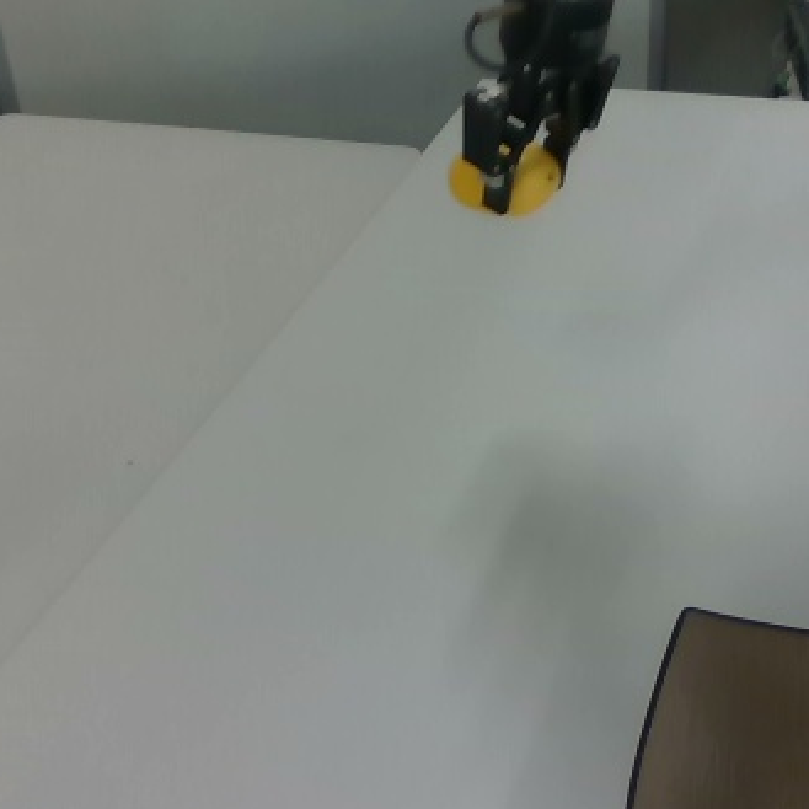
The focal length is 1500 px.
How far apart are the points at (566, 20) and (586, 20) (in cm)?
1.4
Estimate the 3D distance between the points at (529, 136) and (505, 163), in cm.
2.6
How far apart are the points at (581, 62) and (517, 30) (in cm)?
4.9
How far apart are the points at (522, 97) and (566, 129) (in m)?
0.073
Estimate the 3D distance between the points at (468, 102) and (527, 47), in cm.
5.4
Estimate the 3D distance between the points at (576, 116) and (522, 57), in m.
0.087
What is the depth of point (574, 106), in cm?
109.2
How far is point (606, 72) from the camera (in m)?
1.104
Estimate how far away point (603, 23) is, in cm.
102.2
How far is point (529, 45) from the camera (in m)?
1.022
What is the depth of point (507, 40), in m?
1.035
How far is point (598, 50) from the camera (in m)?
1.036
